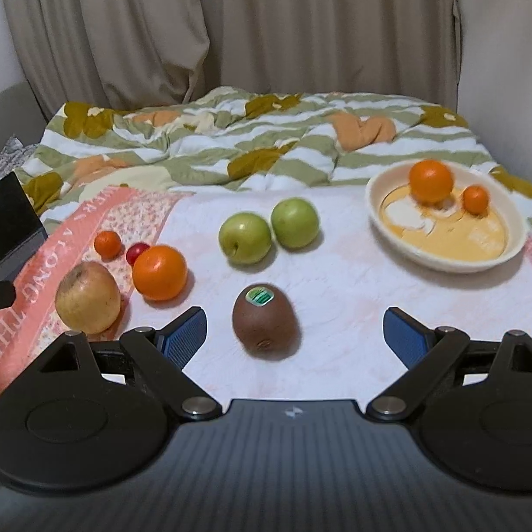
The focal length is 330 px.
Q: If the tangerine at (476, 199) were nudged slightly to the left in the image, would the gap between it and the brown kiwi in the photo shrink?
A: yes
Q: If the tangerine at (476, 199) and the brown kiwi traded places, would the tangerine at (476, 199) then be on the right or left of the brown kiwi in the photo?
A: left
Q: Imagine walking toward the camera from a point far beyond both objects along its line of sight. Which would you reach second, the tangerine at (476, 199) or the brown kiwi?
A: the brown kiwi
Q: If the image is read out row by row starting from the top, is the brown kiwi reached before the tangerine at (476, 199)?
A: no
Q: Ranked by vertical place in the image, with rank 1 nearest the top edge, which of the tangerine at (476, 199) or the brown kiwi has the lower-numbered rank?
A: the tangerine
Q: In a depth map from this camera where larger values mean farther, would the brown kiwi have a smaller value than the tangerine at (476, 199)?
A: yes
